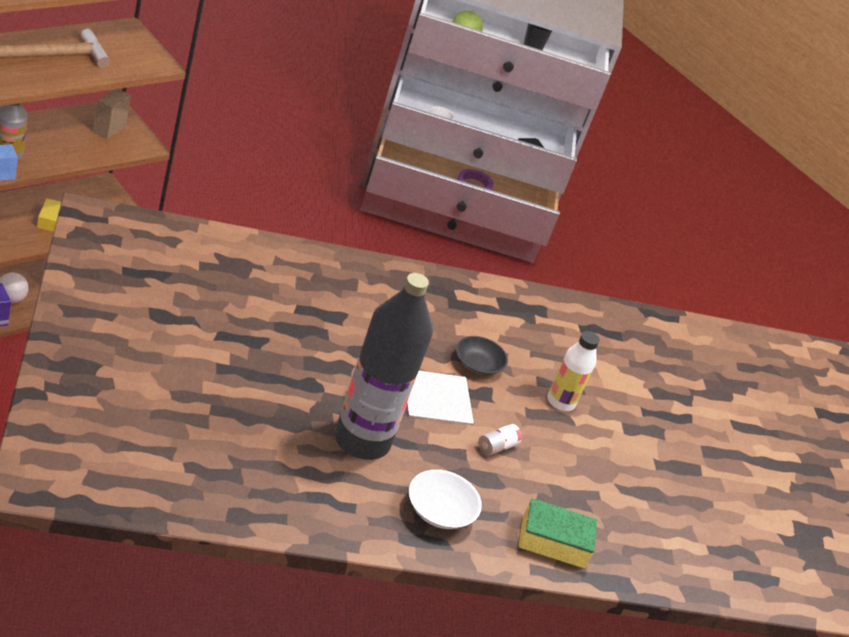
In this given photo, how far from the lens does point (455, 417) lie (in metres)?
2.26

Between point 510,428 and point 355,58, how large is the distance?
2.74 meters

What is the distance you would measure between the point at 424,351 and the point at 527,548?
0.32 m

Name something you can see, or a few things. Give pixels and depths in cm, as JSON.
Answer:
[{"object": "tile", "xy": [440, 398], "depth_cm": 228.3}, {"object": "bowl", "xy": [481, 355], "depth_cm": 239.1}]

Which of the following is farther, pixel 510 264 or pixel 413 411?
pixel 510 264

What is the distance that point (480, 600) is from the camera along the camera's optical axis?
3153 mm

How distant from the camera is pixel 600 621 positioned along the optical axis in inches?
125.97

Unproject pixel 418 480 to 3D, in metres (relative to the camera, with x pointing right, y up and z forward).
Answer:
(-0.008, -0.234, 2.105)

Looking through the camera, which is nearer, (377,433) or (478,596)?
(377,433)

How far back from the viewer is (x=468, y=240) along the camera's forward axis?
4108 millimetres

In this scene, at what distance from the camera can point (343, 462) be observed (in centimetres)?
212.7

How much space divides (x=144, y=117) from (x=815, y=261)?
2105 millimetres

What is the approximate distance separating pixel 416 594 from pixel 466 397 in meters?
0.94

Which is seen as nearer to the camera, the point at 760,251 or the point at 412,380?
the point at 412,380

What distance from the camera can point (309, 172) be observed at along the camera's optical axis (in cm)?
419.4

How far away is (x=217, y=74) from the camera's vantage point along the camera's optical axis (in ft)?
14.60

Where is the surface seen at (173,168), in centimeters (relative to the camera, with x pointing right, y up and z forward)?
(-69.2, 41.4, 402.9)

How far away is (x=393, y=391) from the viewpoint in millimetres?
2058
